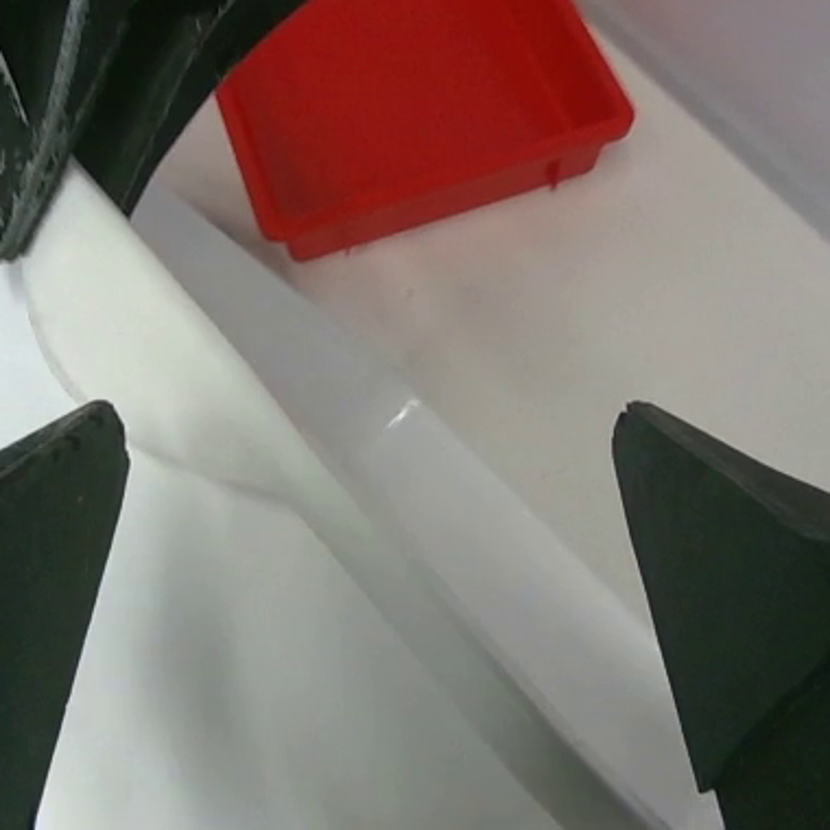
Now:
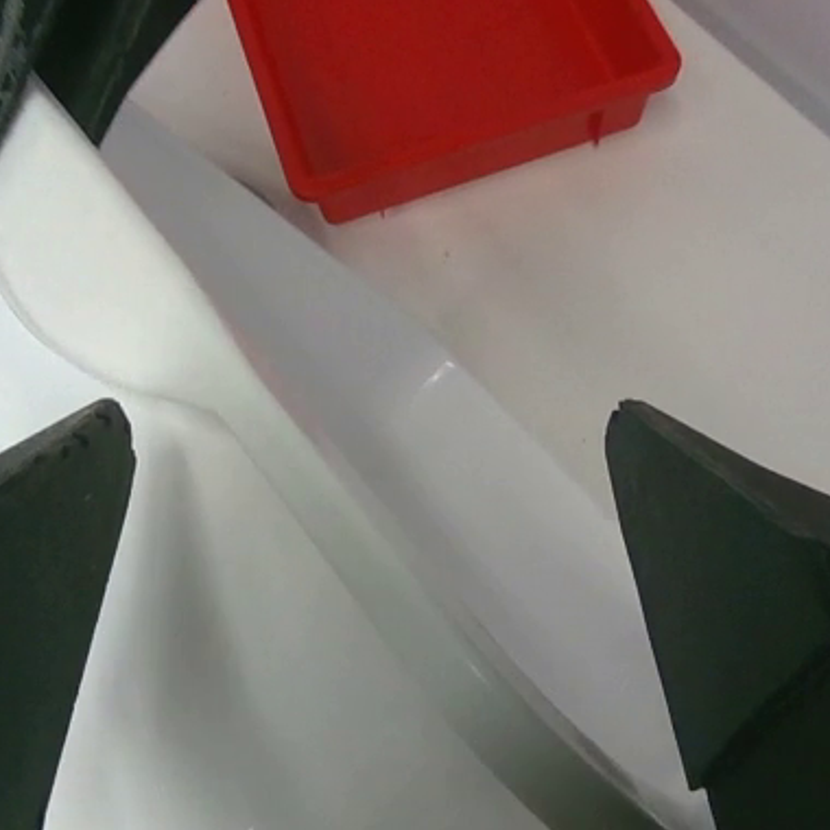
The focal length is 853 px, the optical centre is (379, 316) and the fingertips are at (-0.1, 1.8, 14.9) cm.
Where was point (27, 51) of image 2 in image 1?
[69, 134]
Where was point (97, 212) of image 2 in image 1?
[137, 289]
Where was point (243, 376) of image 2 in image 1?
[284, 437]
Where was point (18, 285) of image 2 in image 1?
[66, 362]
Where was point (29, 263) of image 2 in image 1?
[78, 334]
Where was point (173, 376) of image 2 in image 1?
[215, 440]
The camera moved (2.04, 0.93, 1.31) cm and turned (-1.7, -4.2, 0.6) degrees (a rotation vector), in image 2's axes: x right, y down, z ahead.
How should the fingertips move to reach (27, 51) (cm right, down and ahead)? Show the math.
Same point in image 1: (69, 134)
Lens distortion: small
With the camera's turn undone = (69, 134) rotated by (1.7, 4.2, -0.6) degrees = (134, 115)
Shift in x = 134 − 27 = 107 px
Pixels from centre = 134 − 379 = -245 px
Depth = (focal length × move right − pixels from centre × move ahead) ÷ shift = (853 × 2.04 − (-245) × 1.31) ÷ 107 = (1740.12 − (-320.95)) ÷ 107 = 2061.07 ÷ 107 = 19.3 cm
Right of the camera = (x − centre x) × depth ÷ focal length = (27 − 379) × 19.3 ÷ 853 = -8.0 cm
Down from the camera = (y − centre y) × depth ÷ focal length = (51 − 316) × 19.3 ÷ 853 = -6.0 cm
From the fingertips = (right, down, depth) − fingertips = (-8.0, -6.0, 19.3) − (-0.1, 1.8, 14.9) = (-7.9, -7.8, 4.4) cm
Would closing now pinch that exact spot? no
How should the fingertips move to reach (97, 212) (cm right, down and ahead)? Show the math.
Same point in image 1: (137, 289)
Lens distortion: small
With the camera's turn undone = (137, 289) rotated by (1.7, 4.2, -0.6) degrees = (203, 267)
Shift in x = 203 − 97 = 106 px
Pixels from centre = 203 − 379 = -176 px
Depth = (focal length × move right − pixels from centre × move ahead) ÷ shift = (853 × 2.04 − (-176) × 1.31) ÷ 106 = (1740.12 − (-230.56)) ÷ 106 = 1970.68 ÷ 106 = 18.6 cm
Right of the camera = (x − centre x) × depth ÷ focal length = (97 − 379) × 18.6 ÷ 853 = -6.1 cm
Down from the camera = (y − centre y) × depth ÷ focal length = (212 − 316) × 18.6 ÷ 853 = -2.3 cm
From the fingertips = (right, down, depth) − fingertips = (-6.1, -2.3, 18.6) − (-0.1, 1.8, 14.9) = (-6.0, -4.1, 3.7) cm
Would closing now pinch that exact spot? no
